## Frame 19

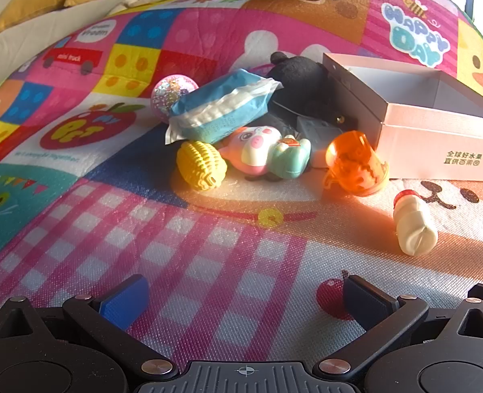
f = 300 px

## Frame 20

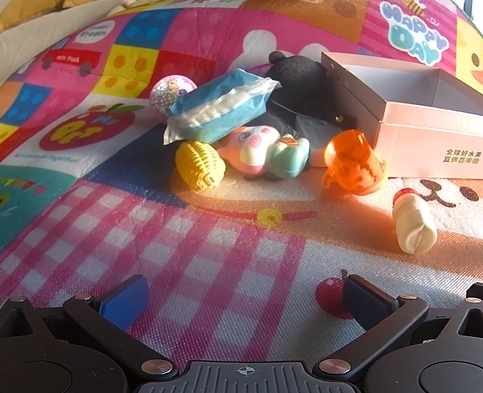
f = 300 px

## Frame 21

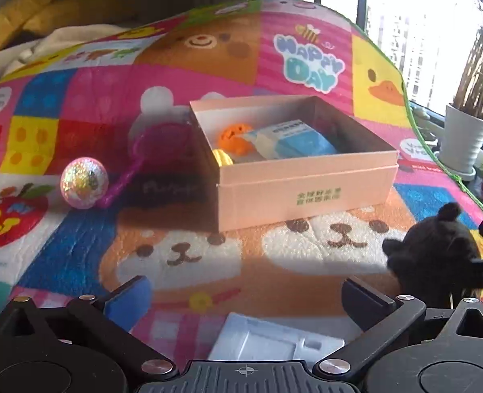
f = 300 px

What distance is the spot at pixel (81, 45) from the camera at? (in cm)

55 cm

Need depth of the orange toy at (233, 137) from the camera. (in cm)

39 cm

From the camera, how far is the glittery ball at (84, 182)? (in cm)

29 cm

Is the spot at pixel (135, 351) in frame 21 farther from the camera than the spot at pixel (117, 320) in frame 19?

nope

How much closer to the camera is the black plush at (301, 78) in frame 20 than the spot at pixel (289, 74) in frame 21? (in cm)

18 cm

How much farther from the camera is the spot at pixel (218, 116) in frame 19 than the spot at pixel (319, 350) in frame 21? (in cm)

4 cm

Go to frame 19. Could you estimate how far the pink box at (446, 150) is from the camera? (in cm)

22 cm

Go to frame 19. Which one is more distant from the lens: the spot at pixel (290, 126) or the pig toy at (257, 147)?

the spot at pixel (290, 126)

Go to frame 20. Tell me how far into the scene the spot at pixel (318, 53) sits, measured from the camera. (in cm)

40 cm

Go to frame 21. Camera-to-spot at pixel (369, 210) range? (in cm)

31 cm

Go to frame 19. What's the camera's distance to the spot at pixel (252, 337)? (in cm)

13 cm

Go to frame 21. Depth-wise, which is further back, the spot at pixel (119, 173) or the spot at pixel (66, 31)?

the spot at pixel (66, 31)

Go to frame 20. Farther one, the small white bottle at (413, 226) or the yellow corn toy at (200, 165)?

the yellow corn toy

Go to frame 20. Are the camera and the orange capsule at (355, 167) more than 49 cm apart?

nope

